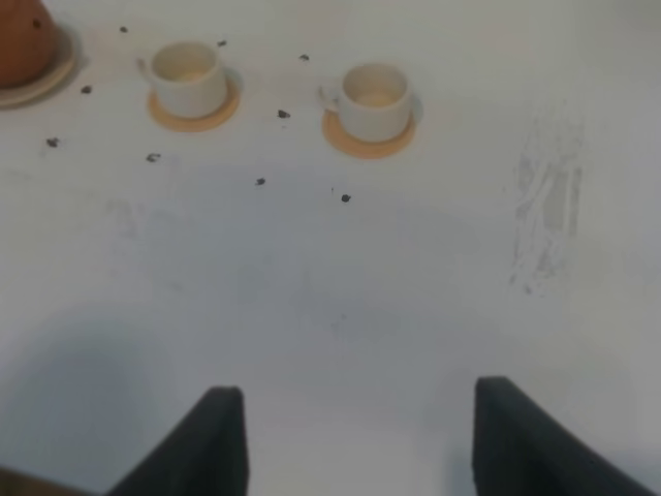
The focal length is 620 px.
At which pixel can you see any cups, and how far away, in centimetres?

187,73, 49.6 cm

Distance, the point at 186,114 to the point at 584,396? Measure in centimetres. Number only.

34.2

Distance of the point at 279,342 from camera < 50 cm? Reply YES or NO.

YES

